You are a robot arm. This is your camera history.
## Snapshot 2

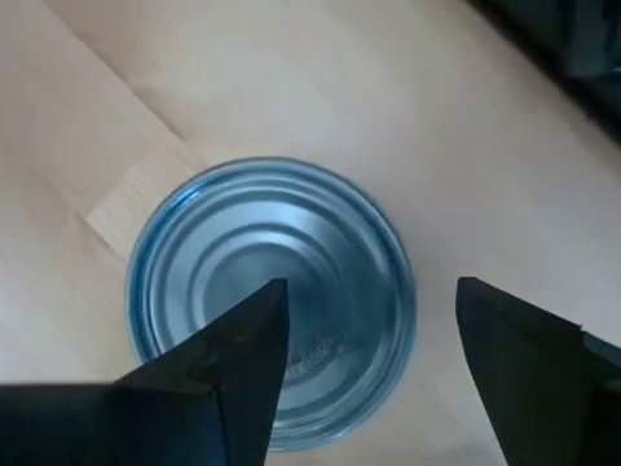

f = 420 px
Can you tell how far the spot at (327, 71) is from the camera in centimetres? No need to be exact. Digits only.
14

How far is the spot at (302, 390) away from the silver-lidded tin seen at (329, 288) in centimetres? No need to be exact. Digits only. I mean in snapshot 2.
3

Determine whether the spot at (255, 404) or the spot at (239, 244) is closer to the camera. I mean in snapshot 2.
spot at (255, 404)

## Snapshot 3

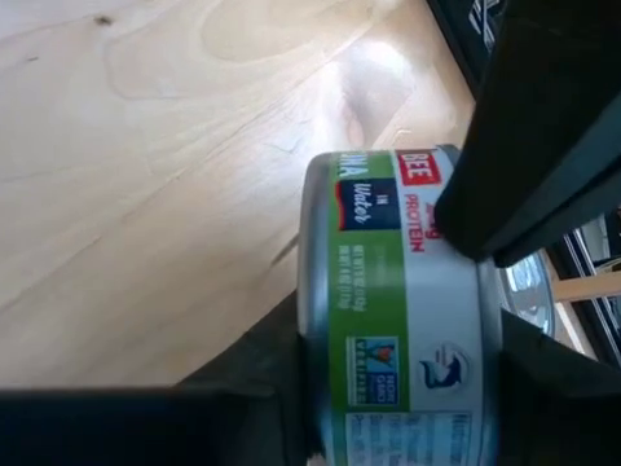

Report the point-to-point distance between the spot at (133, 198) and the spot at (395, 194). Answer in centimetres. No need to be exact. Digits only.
5

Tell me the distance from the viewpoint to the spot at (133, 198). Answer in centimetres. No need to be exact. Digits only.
9

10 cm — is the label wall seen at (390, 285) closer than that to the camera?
yep

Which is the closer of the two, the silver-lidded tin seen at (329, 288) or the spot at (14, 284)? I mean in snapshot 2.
silver-lidded tin seen at (329, 288)

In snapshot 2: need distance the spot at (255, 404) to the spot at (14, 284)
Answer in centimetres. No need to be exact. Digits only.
14

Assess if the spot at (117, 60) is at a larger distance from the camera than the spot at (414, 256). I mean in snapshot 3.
yep

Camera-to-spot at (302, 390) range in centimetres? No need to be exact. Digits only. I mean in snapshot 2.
11

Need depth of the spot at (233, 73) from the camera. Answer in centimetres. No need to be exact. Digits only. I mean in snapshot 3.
12

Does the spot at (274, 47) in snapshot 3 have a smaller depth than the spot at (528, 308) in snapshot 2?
nope

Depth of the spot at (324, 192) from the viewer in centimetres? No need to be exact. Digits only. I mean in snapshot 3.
8

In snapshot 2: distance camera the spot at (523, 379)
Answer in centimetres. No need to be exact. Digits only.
7

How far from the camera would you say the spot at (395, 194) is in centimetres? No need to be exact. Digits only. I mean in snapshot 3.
8

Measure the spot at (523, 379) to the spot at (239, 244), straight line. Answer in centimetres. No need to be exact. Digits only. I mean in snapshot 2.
7

